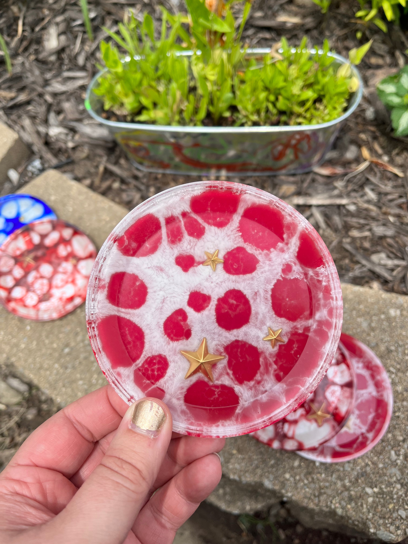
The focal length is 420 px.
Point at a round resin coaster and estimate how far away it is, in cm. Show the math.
Position in the image: (215, 308)
Opposite edges: (106, 242), (324, 373)
Span in the image = √((324 − 106)² + (373 − 242)²) = 254 px
Actual span ≈ 10.0 cm
Distance = focal length × actual span / span in the image = 420 × 10.0 / 254 = 16.5 cm
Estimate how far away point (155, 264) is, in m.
0.170
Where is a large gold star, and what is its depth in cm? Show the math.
Position in the image: (201, 360)
Opposite edges: (189, 362), (224, 357)
Span in the image = √((224 − 189)² + (362 − 357)²) = 35 px
Actual span ≈ 1.3 cm
Distance = focal length × actual span / span in the image = 420 × 1.3 / 35 = 15.6 cm
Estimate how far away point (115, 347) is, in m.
0.163
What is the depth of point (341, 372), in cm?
21.7
